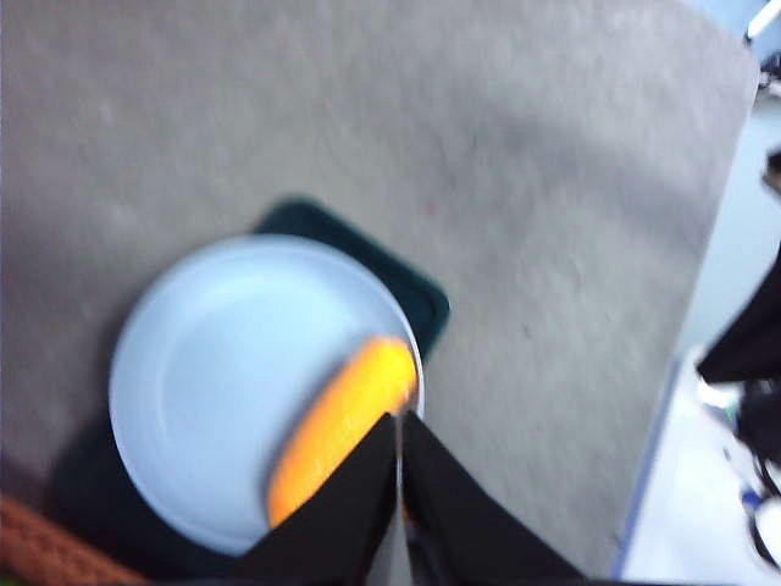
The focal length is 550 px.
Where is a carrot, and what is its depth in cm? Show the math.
Location: (375, 383)
Edge pixels: (268, 490), (408, 350)
Size in pixels = sqrt((408 - 268)^2 + (490 - 350)^2) = 198 px
Physical size: about 12.9 cm
Distance = focal length * physical size / size in pixels = 550 * 12.9 / 198 = 35.8 cm
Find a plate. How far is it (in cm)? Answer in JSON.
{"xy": [239, 335], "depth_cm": 40.5}
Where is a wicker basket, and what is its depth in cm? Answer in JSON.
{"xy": [39, 552], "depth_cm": 27.9}
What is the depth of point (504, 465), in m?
0.42
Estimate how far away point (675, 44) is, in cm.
67.5
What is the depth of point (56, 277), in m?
0.39
